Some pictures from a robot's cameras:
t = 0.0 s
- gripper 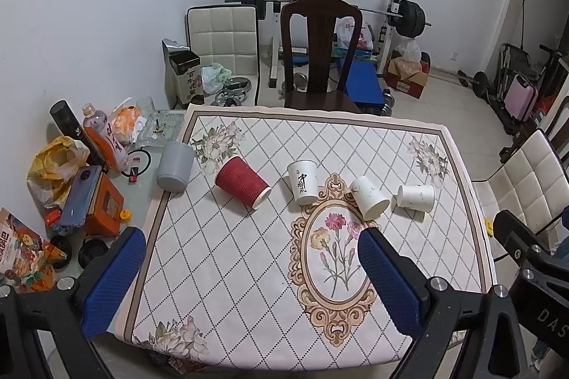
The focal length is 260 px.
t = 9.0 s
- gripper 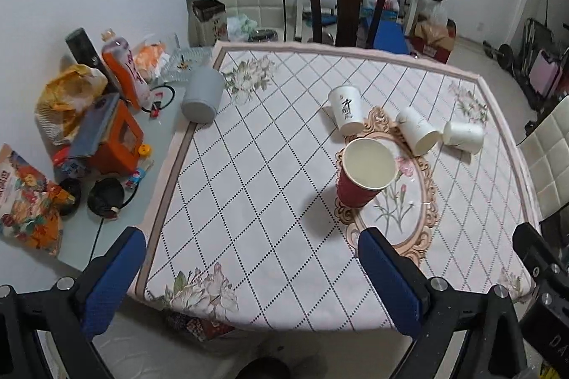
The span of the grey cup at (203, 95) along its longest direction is 12.8 cm.
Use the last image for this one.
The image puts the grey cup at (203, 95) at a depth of 51.4 cm.
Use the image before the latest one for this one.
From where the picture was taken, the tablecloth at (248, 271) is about 49.2 cm away.
